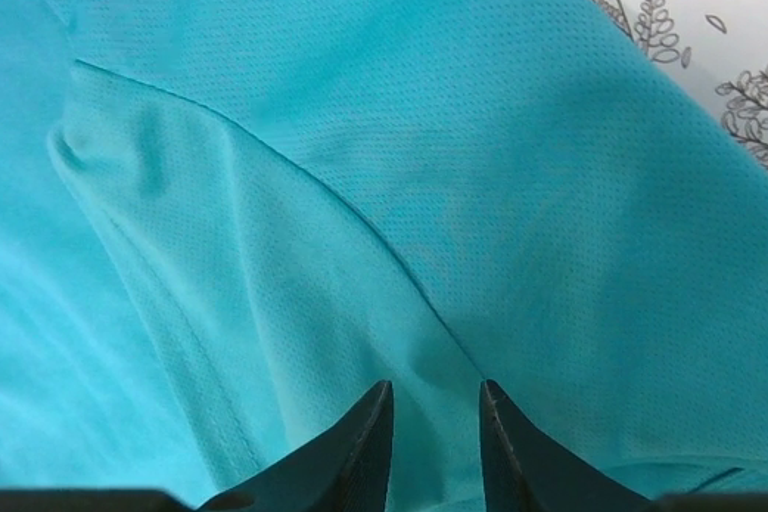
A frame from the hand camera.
[request] Does the hand's line of travel pass the teal cloth at pixel (345,174) at a distance of 1.8 centimeters or less?
a) No
b) Yes
[reply] a
[request] Along the gripper's forward direction, how far do the fingertips have left to the teal cloth at pixel (345,174)?
a) 1.1 centimeters
b) 4.4 centimeters
c) 2.2 centimeters
d) 0.5 centimeters
[reply] b
